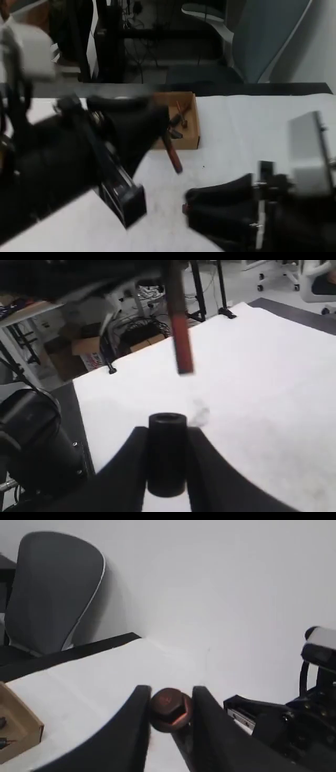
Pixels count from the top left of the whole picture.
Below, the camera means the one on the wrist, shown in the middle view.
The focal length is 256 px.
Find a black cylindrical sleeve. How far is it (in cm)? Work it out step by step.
Pixel: (166, 459)
Endpoints: (167, 412), (167, 497)
Size in pixels = 497 − 412 = 85 px
True size ≈ 3.6 cm
Distance from the camera = focal length × true size ÷ size in pixels = 256 × 3.6 ÷ 85 = 10.8 cm
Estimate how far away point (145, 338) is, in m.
2.20
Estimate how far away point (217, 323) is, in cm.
81.7
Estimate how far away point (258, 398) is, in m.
0.51
